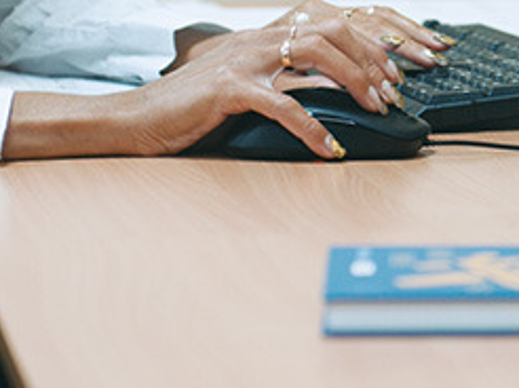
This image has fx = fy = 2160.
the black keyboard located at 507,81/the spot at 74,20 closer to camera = black keyboard located at 507,81
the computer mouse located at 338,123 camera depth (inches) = 43.6
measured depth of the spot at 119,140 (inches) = 44.4
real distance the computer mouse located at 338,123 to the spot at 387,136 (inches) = 1.0
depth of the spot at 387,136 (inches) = 43.7
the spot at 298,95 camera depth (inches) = 44.2
